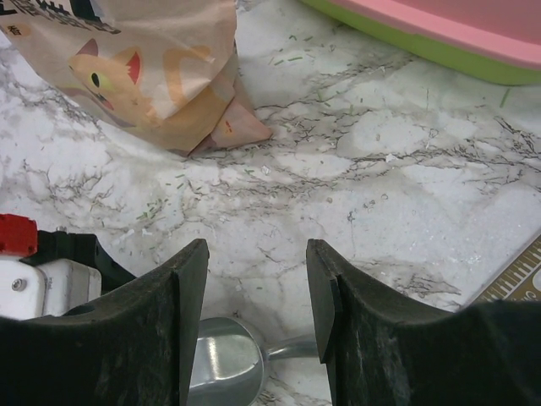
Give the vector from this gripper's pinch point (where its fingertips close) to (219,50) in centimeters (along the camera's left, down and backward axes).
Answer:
(3.0, -12.6, -8.2)

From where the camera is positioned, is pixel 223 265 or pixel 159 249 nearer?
pixel 223 265

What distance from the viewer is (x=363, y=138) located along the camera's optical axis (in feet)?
1.051

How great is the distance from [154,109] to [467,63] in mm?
259

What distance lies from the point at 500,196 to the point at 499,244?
1.56 inches

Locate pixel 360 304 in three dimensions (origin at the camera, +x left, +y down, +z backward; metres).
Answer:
(-0.021, 0.024, -0.078)

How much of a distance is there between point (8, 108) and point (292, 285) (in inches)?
19.85

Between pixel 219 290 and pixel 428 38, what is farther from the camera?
pixel 219 290

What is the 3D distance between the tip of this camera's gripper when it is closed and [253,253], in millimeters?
191

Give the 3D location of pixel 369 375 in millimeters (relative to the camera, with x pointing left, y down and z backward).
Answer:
(-20, 35, -67)

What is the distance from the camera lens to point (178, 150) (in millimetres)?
340

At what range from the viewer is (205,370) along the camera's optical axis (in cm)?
33.0

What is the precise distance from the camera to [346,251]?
309 millimetres

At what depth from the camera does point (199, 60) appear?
23.6 centimetres

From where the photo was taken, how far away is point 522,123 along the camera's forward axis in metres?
0.279

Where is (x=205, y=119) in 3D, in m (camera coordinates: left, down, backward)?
(0.060, -0.077, -0.301)

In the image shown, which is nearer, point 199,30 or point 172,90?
point 199,30

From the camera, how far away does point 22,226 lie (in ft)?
0.494

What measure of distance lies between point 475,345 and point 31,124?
585mm

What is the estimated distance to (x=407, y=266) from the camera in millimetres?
291

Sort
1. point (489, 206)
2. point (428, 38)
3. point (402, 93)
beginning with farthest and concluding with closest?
point (402, 93) → point (489, 206) → point (428, 38)

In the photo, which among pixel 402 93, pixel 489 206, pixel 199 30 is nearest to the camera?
pixel 199 30

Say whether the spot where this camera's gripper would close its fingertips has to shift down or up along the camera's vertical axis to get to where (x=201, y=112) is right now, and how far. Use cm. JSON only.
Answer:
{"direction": "up", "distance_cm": 9.8}

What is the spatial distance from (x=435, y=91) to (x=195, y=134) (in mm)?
227

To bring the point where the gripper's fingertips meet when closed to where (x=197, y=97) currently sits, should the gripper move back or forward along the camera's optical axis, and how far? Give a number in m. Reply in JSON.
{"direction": "forward", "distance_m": 0.120}

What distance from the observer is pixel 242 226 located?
13.62 inches

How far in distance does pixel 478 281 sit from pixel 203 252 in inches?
9.54
